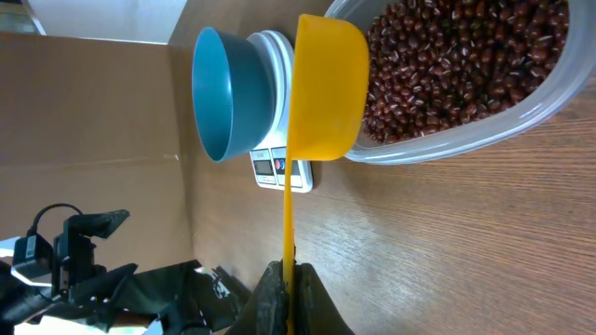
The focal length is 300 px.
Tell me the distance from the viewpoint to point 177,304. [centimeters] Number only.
61.1
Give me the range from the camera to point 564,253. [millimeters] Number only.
176
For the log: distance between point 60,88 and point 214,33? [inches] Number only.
35.5
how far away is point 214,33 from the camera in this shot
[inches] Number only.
14.6
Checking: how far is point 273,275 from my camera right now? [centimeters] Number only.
8.2
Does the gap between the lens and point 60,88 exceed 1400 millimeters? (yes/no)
no
